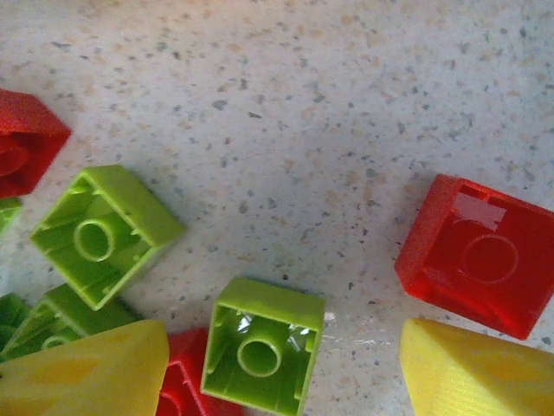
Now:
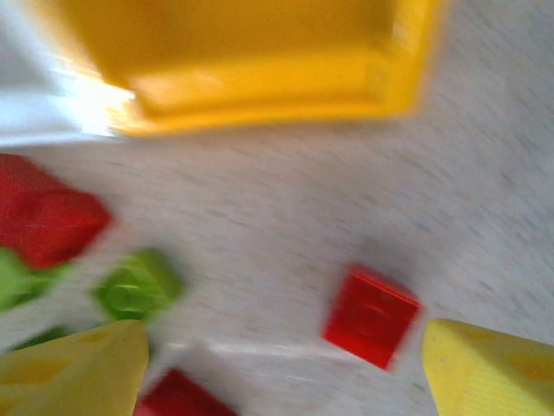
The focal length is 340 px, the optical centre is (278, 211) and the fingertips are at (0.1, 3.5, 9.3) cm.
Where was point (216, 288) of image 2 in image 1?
[224, 221]
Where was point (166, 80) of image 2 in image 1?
out of view
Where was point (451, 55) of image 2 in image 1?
out of view
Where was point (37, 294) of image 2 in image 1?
out of view
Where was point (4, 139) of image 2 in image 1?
out of view
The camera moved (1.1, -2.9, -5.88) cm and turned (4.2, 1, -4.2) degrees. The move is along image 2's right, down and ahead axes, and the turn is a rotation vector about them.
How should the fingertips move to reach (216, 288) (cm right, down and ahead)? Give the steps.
Match in image 1: (224, 221)
Lens distortion: small
Without the rotation = (224, 221) rotated by (-4.2, -1, 4.2) degrees = (216, 242)
Parallax in y = 242 - 288 = -46 px
Pixels from centre = 242 - 211 = 31 px
Depth = (focal length × move down - pixels from centre × move ahead) / parallax = (340 × (-2.9) - 31 × (-5.88)) / (-46) = (-986 - (-182.28)) / (-46) = -803.72 / (-46) = 17.5 cm
Right of the camera = (x - centre x) × depth / focal length = (216 - 278) × 17.5 / 340 = -3.2 cm
Down from the camera = (y - centre y) × depth / focal length = (288 - 211) × 17.5 / 340 = 4.0 cm
Offset = (right, down, depth) - fingertips = (-3.2, 4.0, 17.5) - (0.1, 3.5, 9.3) = (-3.3, 0.5, 8.2) cm
Would the fingertips close on that exact spot? no
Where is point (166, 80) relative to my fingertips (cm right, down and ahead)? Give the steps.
Match in image 1: out of view, so can't triangulate
Depth by eye ≈ 12.1 cm
Right of the camera = (x - centre x) × depth / focal length = (166 - 278) × 12.1 / 340 = -4.0 cm
Down from the camera = (y - centre y) × depth / focal length = (80 - 211) × 12.1 / 340 = -4.7 cm
Offset = (right, down, depth) - fingertips = (-4.0, -4.7, 12.1) - (0.1, 3.5, 9.3) = (-4.1, -8.2, 2.8) cm
Would the fingertips close on that exact spot? no
